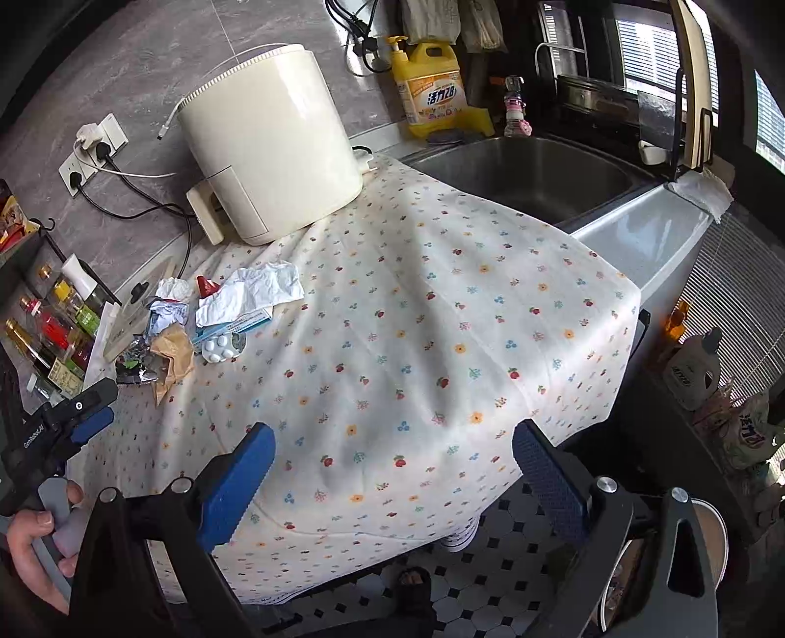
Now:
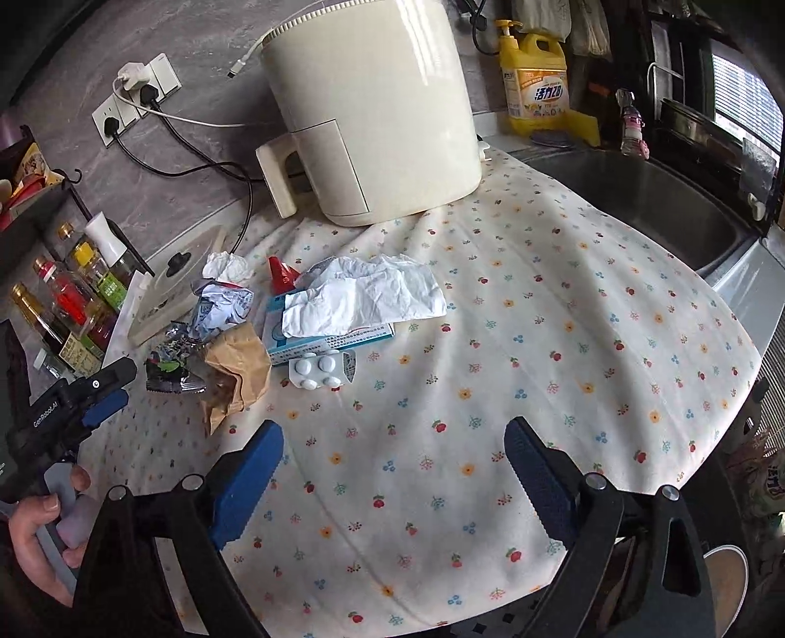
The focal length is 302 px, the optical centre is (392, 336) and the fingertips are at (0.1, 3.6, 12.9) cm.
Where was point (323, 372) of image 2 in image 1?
[220, 347]
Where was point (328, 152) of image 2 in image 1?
[233, 191]
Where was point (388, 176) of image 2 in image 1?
[278, 202]
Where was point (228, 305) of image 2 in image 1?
[170, 314]
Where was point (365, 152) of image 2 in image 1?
[257, 187]
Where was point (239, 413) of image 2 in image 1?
[175, 386]
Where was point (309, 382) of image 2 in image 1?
[214, 356]
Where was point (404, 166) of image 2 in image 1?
[288, 192]
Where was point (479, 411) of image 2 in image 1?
[316, 360]
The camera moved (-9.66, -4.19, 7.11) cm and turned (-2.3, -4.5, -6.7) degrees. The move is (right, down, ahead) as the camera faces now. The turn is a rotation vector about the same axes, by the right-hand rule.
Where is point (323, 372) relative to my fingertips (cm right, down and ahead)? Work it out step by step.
Same point in image 1: (220, 347)
Lens distortion: too large to triangulate
Depth: about 19.5 cm
Right of the camera = (x - centre x) * depth / focal length = (323 - 392) * 19.5 / 302 = -4.5 cm
Down from the camera = (y - centre y) * depth / focal length = (372 - 336) * 19.5 / 302 = 2.3 cm
Offset = (right, down, depth) - fingertips = (-4.5, 2.3, 19.5) - (0.1, 3.6, 12.9) = (-4.6, -1.3, 6.6) cm
Between the fingers? no
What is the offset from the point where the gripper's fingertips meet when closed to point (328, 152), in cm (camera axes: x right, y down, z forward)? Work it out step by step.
Same point in image 1: (233, 191)
Lens distortion: too large to triangulate
Depth: about 25.6 cm
Right of the camera: about -6.4 cm
Down from the camera: about -18.3 cm
Offset = (right, down, depth) - fingertips = (-6.4, -18.3, 25.6) - (0.1, 3.6, 12.9) = (-6.5, -21.9, 12.7) cm
Between the fingers? no
